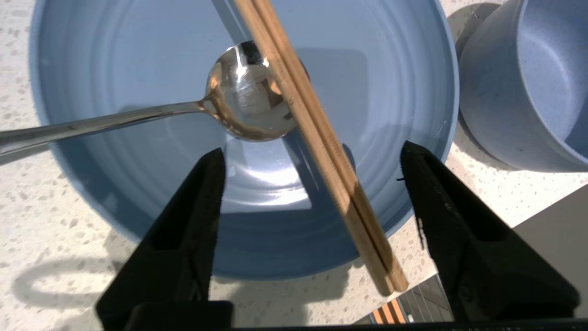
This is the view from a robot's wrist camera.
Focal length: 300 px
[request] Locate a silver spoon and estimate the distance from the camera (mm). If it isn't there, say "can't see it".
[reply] x=243, y=92, 165 mm
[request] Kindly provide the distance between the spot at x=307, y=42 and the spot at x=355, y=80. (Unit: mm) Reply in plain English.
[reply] Approximately 39 mm.
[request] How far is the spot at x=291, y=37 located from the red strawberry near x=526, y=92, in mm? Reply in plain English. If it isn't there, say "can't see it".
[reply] can't see it
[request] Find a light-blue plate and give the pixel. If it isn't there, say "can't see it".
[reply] x=138, y=46
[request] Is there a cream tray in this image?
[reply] no
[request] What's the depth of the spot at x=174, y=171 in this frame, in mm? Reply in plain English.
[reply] Maybe 158 mm.
